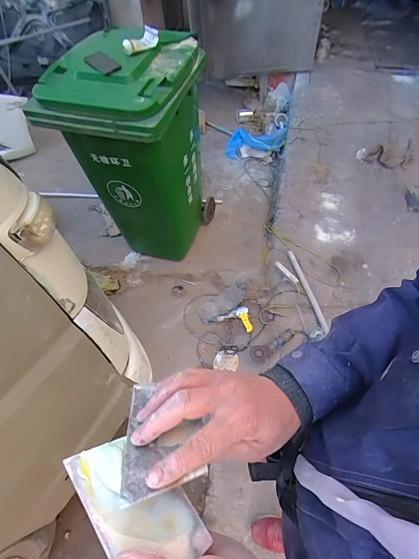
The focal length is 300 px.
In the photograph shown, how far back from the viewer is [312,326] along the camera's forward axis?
1.57 m

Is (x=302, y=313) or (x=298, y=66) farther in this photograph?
(x=298, y=66)

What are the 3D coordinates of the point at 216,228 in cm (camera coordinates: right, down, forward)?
(4.9, -35.3, 209.6)

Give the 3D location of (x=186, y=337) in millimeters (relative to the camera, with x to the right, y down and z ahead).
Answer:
(-127, 327, 1687)

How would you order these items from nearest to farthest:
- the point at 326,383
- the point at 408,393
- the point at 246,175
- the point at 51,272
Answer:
the point at 408,393
the point at 326,383
the point at 51,272
the point at 246,175

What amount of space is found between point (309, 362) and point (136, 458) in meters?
0.20

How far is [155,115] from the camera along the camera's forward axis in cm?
112.3

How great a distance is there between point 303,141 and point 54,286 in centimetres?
204.0

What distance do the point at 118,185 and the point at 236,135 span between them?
140.8 cm

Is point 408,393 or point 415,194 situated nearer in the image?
point 408,393

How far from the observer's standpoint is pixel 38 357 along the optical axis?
0.67 meters

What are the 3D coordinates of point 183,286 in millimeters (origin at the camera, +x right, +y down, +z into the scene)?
(-157, 43, 1851)

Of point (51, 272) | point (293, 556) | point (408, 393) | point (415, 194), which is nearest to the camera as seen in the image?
point (408, 393)

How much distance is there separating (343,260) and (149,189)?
1149mm

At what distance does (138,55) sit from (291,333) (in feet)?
4.64

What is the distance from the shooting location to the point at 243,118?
2594 mm

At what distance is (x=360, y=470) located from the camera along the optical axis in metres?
0.24

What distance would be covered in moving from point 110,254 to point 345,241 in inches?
59.31

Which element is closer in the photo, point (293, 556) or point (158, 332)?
point (293, 556)

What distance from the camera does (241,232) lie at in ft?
6.58

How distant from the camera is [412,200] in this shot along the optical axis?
1802 millimetres

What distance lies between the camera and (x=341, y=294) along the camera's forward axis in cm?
164.8

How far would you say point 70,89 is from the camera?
1.18 metres
